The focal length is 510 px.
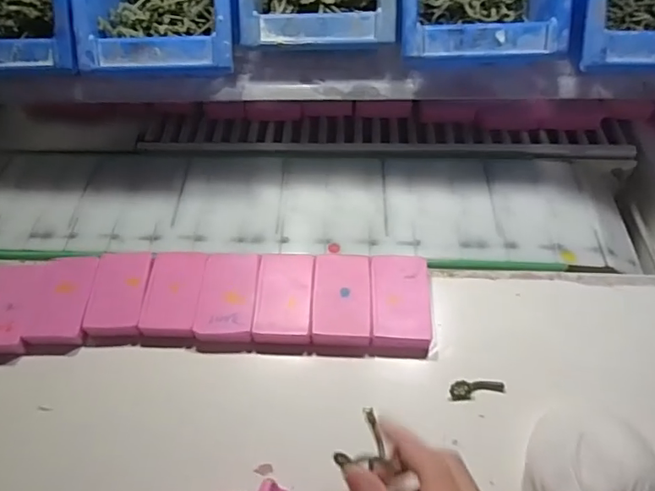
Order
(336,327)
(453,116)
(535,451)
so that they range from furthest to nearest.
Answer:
(453,116) > (336,327) > (535,451)

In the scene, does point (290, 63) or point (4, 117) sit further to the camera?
point (4, 117)

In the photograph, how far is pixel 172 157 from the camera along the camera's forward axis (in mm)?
500

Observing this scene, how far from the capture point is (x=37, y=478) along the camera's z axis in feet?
1.20

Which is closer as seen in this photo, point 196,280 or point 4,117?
point 196,280

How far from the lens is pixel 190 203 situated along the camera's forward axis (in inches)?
18.40

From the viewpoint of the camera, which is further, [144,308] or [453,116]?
[453,116]

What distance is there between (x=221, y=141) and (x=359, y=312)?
0.792 feet

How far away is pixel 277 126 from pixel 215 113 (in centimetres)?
6.8

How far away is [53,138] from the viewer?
0.55 metres

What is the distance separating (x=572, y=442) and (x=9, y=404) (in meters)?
0.38

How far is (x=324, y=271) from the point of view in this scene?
415mm

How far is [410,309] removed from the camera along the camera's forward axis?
0.40 m

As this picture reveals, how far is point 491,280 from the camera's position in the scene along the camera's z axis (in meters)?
0.43

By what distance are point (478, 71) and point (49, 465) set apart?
42.9 cm

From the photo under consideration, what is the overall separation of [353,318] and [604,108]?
33.6 cm

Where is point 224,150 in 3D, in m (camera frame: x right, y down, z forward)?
(-0.105, -0.099, 0.508)

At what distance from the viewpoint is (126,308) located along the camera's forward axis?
40.5 cm

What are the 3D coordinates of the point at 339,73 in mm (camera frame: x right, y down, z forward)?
(10, -146, 418)

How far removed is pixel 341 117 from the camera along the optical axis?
532mm

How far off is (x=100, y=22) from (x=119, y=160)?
152 millimetres

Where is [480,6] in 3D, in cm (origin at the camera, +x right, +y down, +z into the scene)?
(12.7, -20.1, 41.2)

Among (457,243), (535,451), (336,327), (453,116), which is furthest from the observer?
(453,116)
